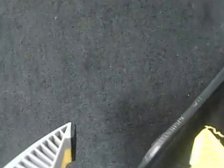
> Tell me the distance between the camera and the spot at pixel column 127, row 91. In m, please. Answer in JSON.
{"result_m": 0.153}
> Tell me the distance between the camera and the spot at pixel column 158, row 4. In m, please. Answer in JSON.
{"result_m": 0.157}
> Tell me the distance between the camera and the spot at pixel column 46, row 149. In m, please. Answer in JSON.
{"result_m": 0.101}
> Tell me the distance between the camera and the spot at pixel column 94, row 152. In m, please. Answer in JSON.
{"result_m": 0.151}
